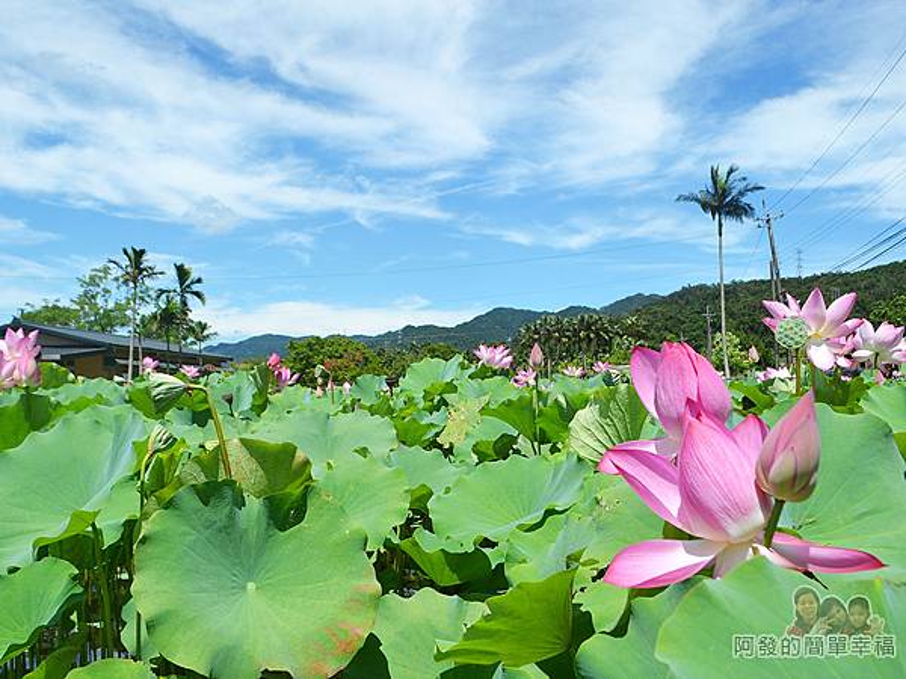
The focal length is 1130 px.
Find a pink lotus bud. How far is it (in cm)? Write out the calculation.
Pixel: (791, 454)
Endpoints: (779, 498), (810, 391)
Size in pixels = sqrt((810 - 779)^2 + (498 - 391)^2) = 111 px
True size ≈ 10.2 cm
Distance = focal length * true size / size in pixels = 1130 * 10.2 / 111 = 103.8 cm
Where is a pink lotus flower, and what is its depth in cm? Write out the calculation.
Pixel: (713, 509)
Endpoints: (610, 460), (882, 563)
Size in pixels = sqrt((882 - 610)^2 + (563 - 460)^2) = 291 px
True size ≈ 27.4 cm
Distance = focal length * true size / size in pixels = 1130 * 27.4 / 291 = 106.4 cm
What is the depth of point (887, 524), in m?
1.286
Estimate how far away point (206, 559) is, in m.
1.355
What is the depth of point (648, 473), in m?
1.103
